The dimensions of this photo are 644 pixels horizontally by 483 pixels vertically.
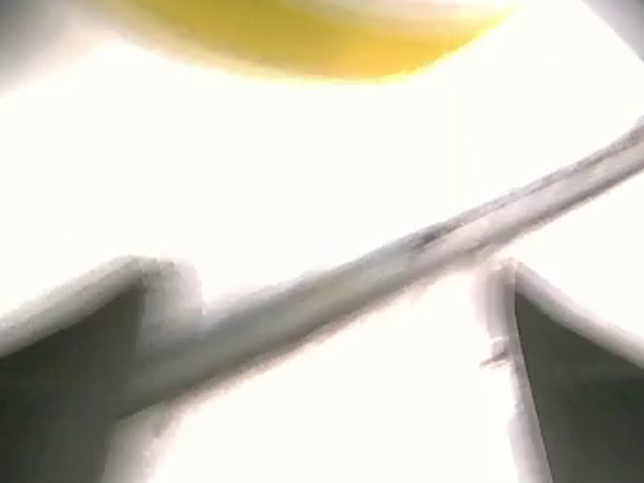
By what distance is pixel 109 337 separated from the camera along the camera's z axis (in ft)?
0.380

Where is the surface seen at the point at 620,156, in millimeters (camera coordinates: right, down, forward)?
(145, -41, 346)

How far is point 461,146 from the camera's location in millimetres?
315

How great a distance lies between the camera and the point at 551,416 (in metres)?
0.098

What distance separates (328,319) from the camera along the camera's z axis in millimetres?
321

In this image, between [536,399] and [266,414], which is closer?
[536,399]

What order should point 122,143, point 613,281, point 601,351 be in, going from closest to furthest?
point 601,351, point 122,143, point 613,281

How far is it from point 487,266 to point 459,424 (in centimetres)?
8.1

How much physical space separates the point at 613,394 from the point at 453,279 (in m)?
0.261

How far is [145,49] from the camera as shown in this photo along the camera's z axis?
0.259 metres

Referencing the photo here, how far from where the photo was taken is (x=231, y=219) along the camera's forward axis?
11.46 inches

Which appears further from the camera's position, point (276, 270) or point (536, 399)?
point (276, 270)

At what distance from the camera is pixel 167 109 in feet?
0.882

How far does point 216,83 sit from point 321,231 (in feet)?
0.248

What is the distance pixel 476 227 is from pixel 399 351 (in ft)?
0.218

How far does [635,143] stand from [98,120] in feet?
0.813

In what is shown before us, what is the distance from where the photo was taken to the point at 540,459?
106 mm

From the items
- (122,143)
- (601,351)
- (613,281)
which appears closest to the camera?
(601,351)

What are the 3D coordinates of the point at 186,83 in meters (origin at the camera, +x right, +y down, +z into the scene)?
(-0.050, -0.059, 0.268)

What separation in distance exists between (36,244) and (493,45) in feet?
0.653

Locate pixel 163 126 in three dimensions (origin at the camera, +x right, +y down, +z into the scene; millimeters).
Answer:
(-59, -43, 270)

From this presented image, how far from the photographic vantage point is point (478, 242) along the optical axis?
13.16 inches

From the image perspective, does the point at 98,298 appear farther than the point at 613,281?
No
